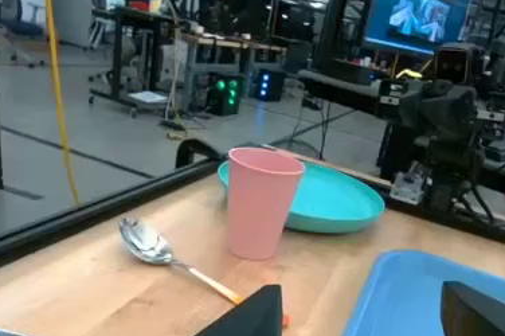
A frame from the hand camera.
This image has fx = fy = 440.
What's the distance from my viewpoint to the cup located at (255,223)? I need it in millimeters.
Around 463 millimeters
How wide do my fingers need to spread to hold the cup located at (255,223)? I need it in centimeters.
Around 6.6 centimeters
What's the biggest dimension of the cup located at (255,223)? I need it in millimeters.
Around 125 millimeters
